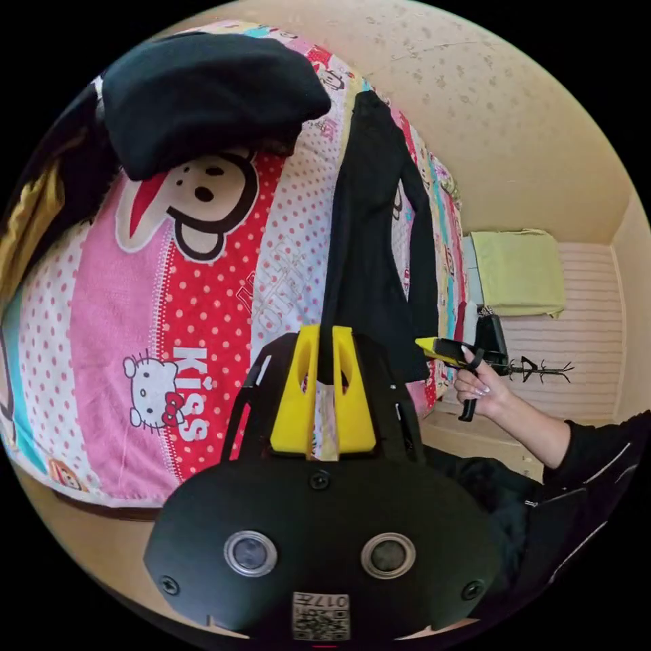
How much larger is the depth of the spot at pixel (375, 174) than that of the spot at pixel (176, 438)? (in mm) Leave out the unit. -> 196
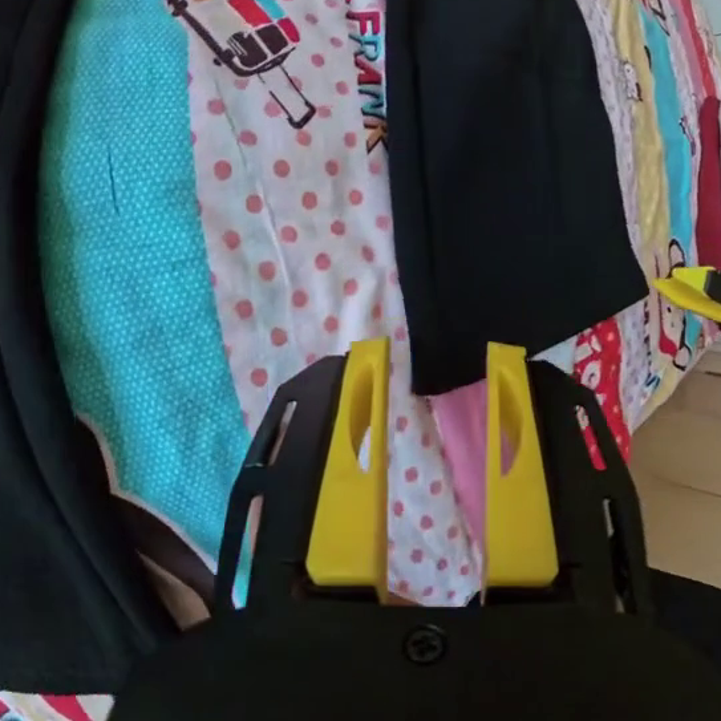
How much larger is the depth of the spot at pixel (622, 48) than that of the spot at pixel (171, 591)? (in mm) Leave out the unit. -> 114
